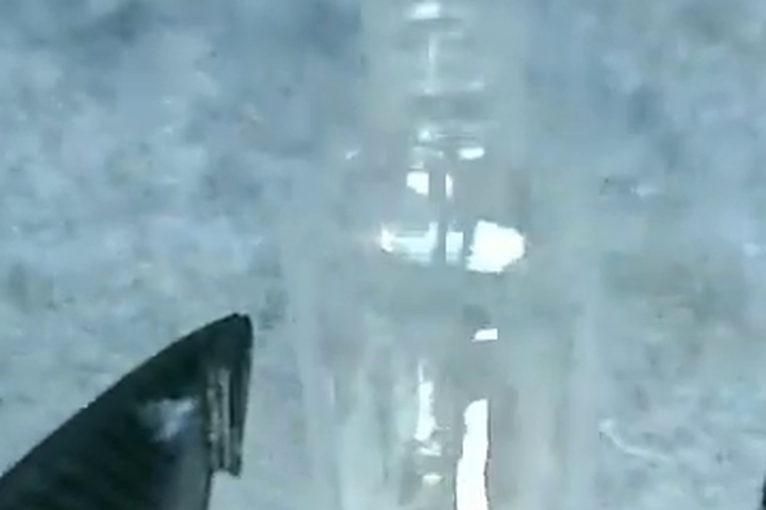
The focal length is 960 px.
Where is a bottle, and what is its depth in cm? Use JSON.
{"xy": [438, 333], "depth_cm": 15.2}
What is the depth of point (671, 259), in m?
0.146
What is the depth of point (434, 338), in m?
0.152
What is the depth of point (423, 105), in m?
0.137
